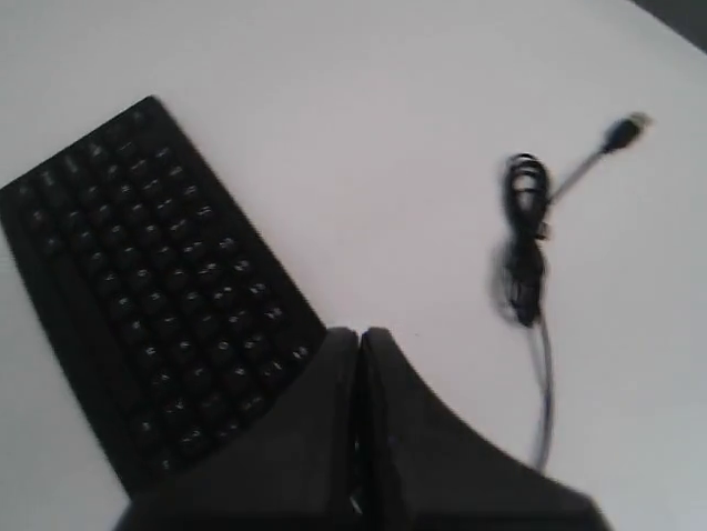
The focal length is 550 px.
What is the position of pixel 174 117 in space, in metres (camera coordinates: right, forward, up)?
(-0.134, 0.408, 0.111)

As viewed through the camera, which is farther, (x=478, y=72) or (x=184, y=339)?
(x=478, y=72)

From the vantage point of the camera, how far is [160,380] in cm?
32.1

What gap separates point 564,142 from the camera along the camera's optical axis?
14.85 inches

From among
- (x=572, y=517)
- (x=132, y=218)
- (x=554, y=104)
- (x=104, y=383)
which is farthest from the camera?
(x=554, y=104)

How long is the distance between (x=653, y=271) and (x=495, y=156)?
123 mm

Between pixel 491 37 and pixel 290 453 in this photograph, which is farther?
pixel 491 37

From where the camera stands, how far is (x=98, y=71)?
1.406 feet

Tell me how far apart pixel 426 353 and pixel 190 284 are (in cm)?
15.1

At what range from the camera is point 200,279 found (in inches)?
13.33

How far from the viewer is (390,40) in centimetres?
41.9

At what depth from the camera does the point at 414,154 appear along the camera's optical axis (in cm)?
38.3

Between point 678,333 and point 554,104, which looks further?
point 554,104

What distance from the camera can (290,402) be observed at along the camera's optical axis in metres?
0.08

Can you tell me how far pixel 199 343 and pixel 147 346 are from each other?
32mm

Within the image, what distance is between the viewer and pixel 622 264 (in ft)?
1.13

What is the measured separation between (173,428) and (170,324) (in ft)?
0.19

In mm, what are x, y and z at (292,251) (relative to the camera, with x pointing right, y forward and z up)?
(-41, 364, 9)

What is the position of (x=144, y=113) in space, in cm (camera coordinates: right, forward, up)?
(-14.9, 38.9, 10.8)

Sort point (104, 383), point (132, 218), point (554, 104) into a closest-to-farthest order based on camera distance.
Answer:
point (104, 383) < point (132, 218) < point (554, 104)

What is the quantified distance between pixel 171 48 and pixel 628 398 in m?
0.41

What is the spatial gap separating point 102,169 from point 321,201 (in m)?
0.15

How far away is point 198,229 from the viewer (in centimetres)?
35.2
